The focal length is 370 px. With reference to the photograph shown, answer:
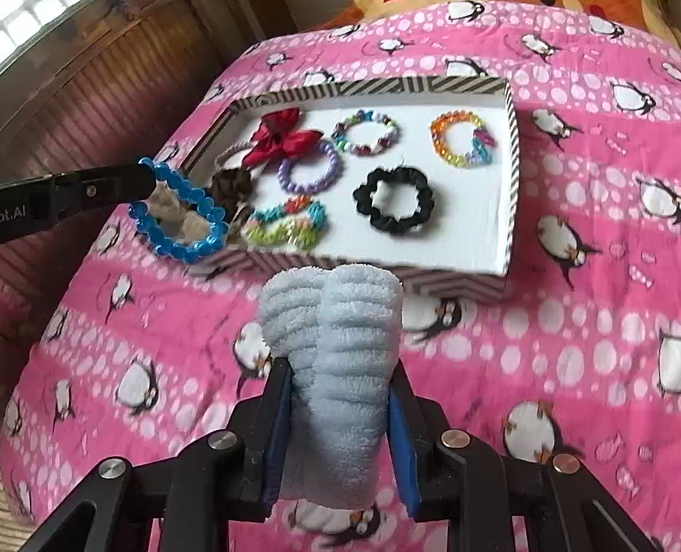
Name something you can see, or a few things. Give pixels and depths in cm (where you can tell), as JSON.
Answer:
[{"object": "red bow", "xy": [275, 139], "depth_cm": 36.2}, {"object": "blue bead bracelet", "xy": [180, 216]}, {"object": "black scrunchie", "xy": [394, 201], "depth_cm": 29.2}, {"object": "pale blue fluffy scrunchie", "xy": [335, 348], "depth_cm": 11.1}]

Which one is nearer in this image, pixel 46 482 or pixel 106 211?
pixel 46 482

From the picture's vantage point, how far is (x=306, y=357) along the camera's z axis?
11.4cm

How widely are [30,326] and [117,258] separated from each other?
28.3cm

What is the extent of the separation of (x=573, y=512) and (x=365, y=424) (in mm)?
64

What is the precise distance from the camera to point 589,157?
259 millimetres

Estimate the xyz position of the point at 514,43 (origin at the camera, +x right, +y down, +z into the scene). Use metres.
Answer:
(0.212, -0.279, 0.343)

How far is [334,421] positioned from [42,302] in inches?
23.19

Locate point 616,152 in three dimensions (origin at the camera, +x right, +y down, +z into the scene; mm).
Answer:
(252, -112, 253)

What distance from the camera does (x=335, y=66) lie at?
441mm

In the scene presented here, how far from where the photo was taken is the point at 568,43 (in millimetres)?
318

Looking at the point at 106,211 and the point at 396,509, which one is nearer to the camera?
the point at 396,509

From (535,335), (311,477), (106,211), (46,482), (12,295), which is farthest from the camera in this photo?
(106,211)

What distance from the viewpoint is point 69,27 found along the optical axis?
1.187 feet

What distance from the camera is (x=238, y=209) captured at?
0.33 metres

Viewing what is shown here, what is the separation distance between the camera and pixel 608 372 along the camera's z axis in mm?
174

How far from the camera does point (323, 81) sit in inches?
17.18

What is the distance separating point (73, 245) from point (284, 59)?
0.46m
